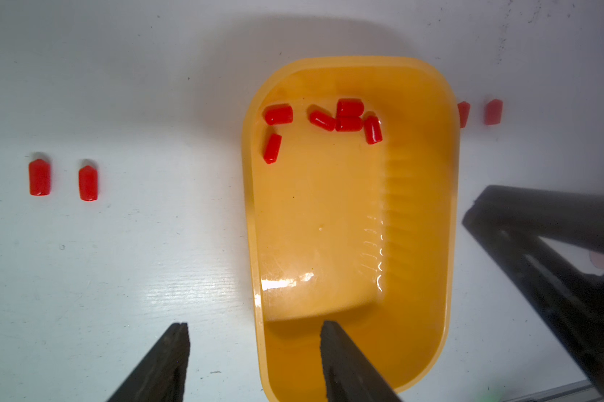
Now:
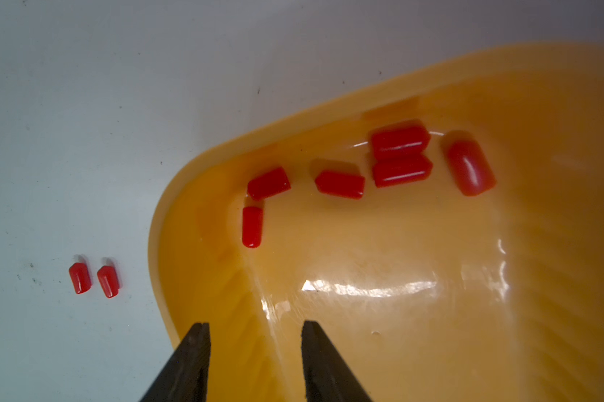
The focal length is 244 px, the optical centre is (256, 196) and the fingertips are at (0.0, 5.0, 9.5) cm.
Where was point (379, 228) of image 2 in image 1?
[332, 158]
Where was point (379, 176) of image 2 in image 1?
[339, 126]
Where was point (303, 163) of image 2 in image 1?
[304, 106]
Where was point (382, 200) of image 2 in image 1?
[337, 140]
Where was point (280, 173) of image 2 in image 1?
[289, 110]
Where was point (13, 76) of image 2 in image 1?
out of view
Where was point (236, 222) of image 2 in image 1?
[257, 141]
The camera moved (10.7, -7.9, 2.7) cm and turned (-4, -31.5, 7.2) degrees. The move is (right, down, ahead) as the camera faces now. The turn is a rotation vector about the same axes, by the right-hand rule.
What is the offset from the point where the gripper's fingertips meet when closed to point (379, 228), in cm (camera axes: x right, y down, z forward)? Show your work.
Same point in image 1: (332, 158)
Lens distortion: small
With the camera's turn undone = (332, 158) rotated by (4, 31.5, -7.2) degrees = (527, 94)
Shift in x = 527 − 379 = 148 px
Pixels from centre = 527 − 256 = 271 px
Depth = (focal length × move right − pixels from centre × move ahead) / shift = (244 × 10.7 − 271 × 2.7) / 148 = (2610.8 − 731.7) / 148 = 1879.1 / 148 = 12.7 cm
Right of the camera = (x − centre x) × depth / focal length = (379 − 256) × 12.7 / 244 = 6.4 cm
Down from the camera = (y − centre y) × depth / focal length = (228 − 196) × 12.7 / 244 = 1.7 cm
Offset = (right, down, depth) − fingertips = (6.4, 1.7, 12.7) − (0.0, 5.0, 9.5) = (6.4, -3.3, 3.2) cm
Would closing now pinch that exact spot? no
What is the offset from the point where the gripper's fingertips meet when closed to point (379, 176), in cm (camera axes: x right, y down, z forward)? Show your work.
Same point in image 1: (339, 126)
Lens distortion: small
With the camera's turn undone = (339, 126) rotated by (4, 31.5, -7.2) degrees = (537, 42)
Shift in x = 537 − 379 = 158 px
Pixels from centre = 537 − 256 = 281 px
Depth = (focal length × move right − pixels from centre × move ahead) / shift = (244 × 10.7 − 281 × 2.7) / 158 = (2610.8 − 758.7) / 158 = 1852.1 / 158 = 11.7 cm
Right of the camera = (x − centre x) × depth / focal length = (379 − 256) × 11.7 / 244 = 5.9 cm
Down from the camera = (y − centre y) × depth / focal length = (176 − 196) × 11.7 / 244 = -1.0 cm
Offset = (right, down, depth) − fingertips = (5.9, -1.0, 11.7) − (0.0, 5.0, 9.5) = (5.9, -6.0, 2.2) cm
Would closing now pinch that exact spot? no
